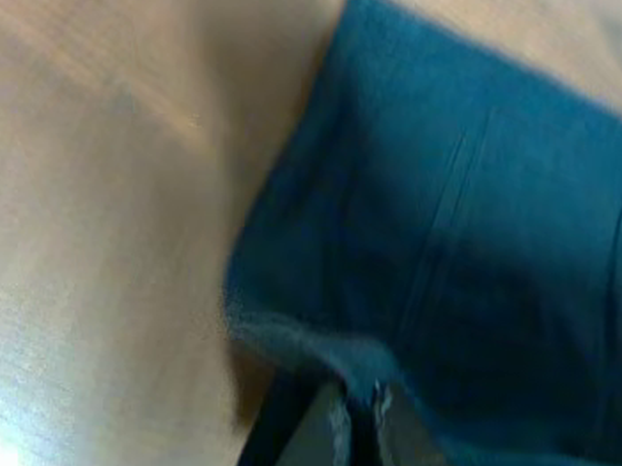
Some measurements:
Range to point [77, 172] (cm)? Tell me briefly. In camera coordinates, point [77, 172] has a depth of 26.7 cm.
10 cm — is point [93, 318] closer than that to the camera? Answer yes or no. no
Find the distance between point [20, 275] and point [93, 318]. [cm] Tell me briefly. The distance separating point [20, 275] and point [93, 318] is roughly 3.4 cm.
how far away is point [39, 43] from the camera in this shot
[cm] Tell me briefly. Point [39, 43] appears at a camera distance of 26.9 cm.
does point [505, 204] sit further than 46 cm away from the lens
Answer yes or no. no
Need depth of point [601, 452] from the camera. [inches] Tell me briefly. Point [601, 452] appears at a camera distance of 13.6 in.
